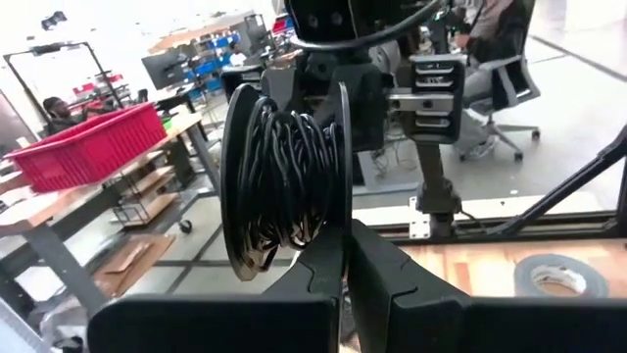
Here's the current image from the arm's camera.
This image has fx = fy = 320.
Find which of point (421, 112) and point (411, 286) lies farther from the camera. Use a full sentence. From the camera's viewpoint, the farther of point (421, 112) and point (411, 286) is point (421, 112).
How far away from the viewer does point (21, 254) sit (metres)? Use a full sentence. Point (21, 254) has a depth from the camera of 1.711 metres.
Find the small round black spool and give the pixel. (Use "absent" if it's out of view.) (285, 176)
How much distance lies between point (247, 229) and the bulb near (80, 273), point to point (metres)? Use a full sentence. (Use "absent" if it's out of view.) absent
